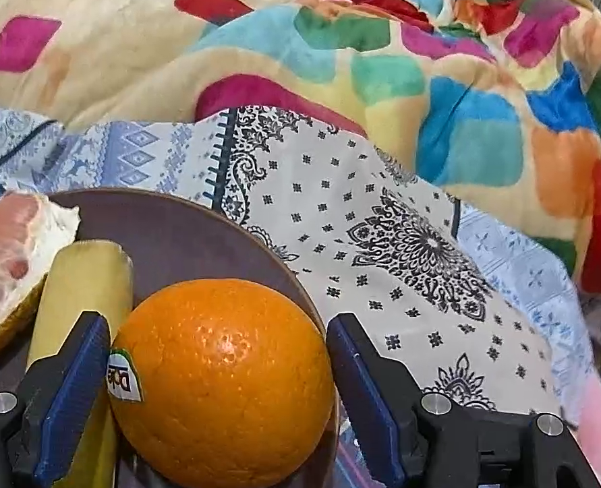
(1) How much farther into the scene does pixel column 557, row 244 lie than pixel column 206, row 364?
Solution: 9.9 inches
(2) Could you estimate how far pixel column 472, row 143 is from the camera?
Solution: 14.7 inches
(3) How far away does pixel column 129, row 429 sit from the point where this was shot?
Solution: 4.0 inches
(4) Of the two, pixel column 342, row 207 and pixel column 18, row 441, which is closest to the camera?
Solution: Pixel column 18, row 441
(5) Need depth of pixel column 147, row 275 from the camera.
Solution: 6.7 inches
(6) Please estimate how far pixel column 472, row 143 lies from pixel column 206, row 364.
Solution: 14.1 inches
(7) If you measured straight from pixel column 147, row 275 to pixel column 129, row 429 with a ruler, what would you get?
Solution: 3.2 inches
